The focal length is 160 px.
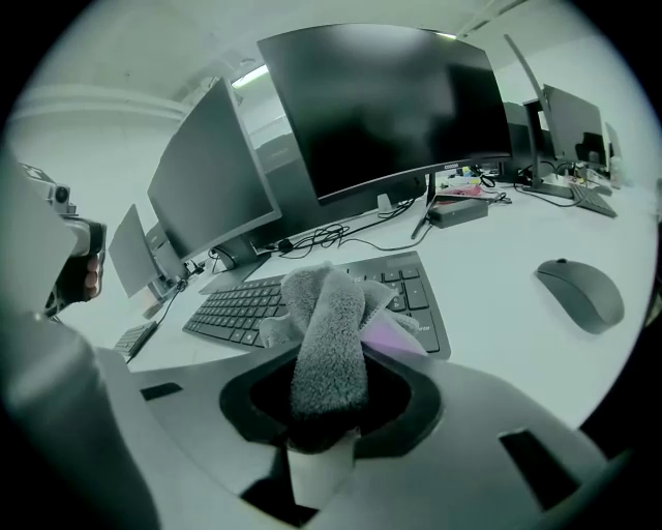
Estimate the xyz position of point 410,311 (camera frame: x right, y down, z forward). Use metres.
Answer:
(0.067, 0.041, 0.125)

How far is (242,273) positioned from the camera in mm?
410

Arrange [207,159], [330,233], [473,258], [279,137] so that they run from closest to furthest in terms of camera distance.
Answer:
[473,258], [207,159], [330,233], [279,137]

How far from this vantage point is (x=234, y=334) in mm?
172

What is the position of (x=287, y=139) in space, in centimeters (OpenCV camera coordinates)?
(-20.0, -54.8, 56.9)

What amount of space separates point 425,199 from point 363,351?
55.4 cm

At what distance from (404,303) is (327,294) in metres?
0.075

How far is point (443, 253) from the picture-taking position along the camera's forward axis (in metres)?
0.204

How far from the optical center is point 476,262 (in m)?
0.161

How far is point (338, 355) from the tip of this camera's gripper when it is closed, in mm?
39

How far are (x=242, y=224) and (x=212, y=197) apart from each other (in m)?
0.104

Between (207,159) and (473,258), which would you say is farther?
(207,159)

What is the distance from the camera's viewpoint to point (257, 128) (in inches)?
84.54

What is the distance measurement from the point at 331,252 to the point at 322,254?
0.023 m

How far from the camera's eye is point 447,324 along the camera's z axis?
0.381 feet

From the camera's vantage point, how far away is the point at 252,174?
0.822 feet

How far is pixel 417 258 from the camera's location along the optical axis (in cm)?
17.4

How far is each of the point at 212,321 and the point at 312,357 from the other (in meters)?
0.242

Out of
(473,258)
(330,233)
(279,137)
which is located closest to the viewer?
(473,258)

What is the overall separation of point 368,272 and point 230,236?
0.343m

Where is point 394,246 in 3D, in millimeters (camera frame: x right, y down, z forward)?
(113, -30, 272)

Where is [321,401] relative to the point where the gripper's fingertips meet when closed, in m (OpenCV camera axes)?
(0.002, 0.005, -0.053)

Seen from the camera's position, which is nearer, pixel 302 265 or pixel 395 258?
pixel 395 258

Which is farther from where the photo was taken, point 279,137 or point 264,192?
point 279,137

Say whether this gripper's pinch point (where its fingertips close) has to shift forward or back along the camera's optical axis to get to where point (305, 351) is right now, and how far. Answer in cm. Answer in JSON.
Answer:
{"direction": "back", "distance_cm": 3.0}

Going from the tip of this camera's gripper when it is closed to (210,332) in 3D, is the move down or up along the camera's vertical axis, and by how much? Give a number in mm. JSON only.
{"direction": "down", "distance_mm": 53}

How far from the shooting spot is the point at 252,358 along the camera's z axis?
69 mm
